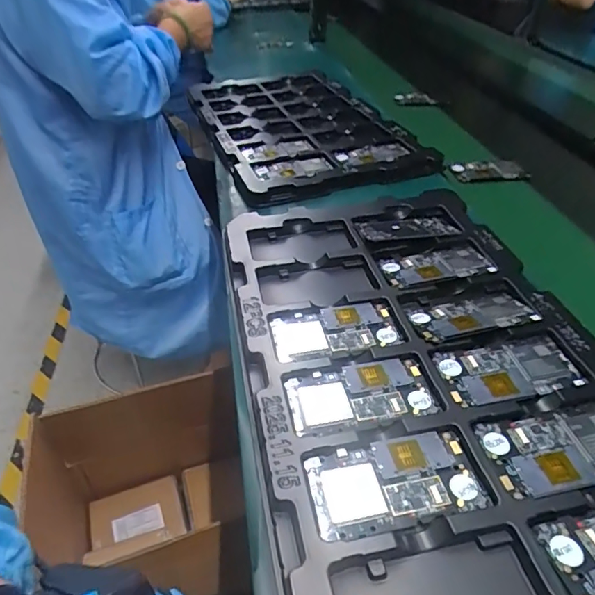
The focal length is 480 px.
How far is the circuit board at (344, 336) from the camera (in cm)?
49.1
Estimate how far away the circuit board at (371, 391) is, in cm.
42.7
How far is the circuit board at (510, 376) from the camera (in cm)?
44.5
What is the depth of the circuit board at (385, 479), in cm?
36.3
